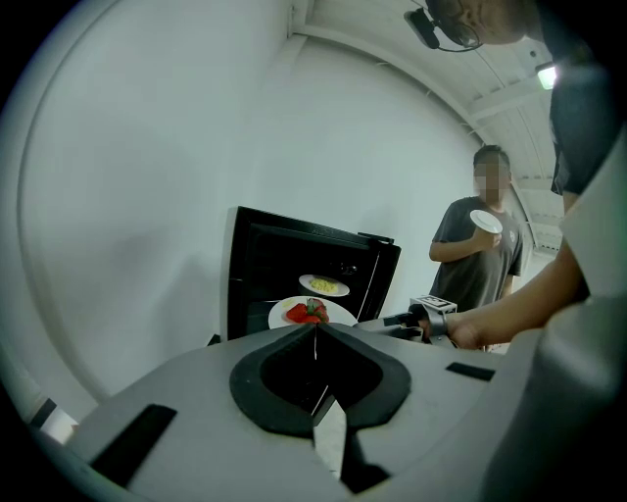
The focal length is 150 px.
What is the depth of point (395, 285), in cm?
124.4
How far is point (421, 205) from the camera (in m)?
1.11
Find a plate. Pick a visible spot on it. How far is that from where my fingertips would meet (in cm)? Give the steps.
Where the fingertips would meet: pixel (325, 317), depth ≈ 11.0 cm
Plate: pixel (343, 290), depth ≈ 42.1 cm
Ahead = object depth − fingertip depth = 42.1 − 11.0 = 31.1 cm
Right of the fingertips ≈ 7.5 cm
Down from the fingertips ≈ 6.7 cm
Distance = √(ahead² + right² + down²) = √(31.1² + 7.5² + 6.7²) = 32.7 cm
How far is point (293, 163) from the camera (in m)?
0.88
